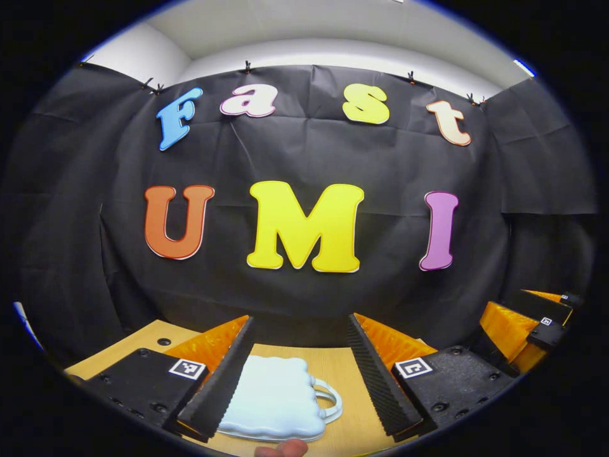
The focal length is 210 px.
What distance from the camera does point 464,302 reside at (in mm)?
478

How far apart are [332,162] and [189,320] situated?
2.189 ft

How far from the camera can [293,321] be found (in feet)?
1.585

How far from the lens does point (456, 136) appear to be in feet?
1.388

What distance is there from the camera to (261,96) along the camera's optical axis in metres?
0.414

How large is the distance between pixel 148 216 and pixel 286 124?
0.481 meters

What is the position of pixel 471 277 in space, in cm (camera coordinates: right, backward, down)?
(55.0, -47.3, 18.2)

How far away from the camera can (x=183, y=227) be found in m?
0.468

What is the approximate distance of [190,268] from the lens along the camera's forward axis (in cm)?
49.0

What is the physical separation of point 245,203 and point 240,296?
276 mm

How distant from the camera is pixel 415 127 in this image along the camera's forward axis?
426mm

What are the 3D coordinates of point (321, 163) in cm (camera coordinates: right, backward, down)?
(3.9, -43.2, -16.7)

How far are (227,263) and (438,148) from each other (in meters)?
0.676

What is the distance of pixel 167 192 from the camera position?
452 millimetres

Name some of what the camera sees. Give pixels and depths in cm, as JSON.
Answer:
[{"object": "table", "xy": [345, 374], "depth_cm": 41.0}]
